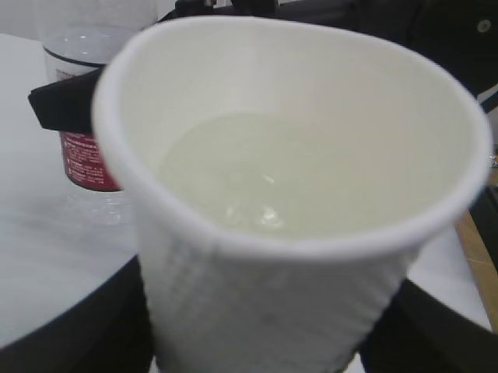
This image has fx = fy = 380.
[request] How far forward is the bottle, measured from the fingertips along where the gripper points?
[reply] 4.0 inches
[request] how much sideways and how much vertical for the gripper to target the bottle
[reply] 3.4 inches left / 2.7 inches up
